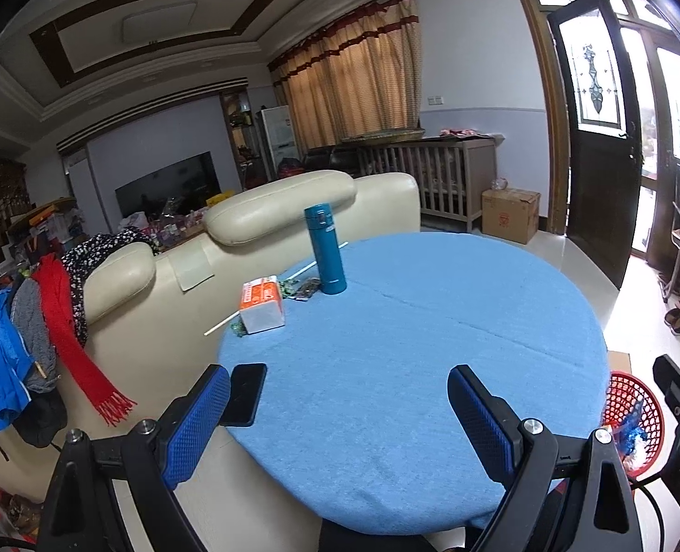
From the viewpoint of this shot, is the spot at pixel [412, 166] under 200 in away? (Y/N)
Y
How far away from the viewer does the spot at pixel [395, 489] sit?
The depth is 10.5 in.
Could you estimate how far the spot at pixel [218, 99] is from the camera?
That's 141.8 in.
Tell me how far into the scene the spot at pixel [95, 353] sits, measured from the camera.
Roughly 21.5 in.
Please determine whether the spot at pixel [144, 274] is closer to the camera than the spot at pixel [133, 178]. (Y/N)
Y
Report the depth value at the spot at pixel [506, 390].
It's roughly 13.8 in from the lens.
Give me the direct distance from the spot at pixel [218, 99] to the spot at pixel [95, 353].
176.8 in or so.
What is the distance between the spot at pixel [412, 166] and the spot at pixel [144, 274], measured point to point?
roughly 87.8 in
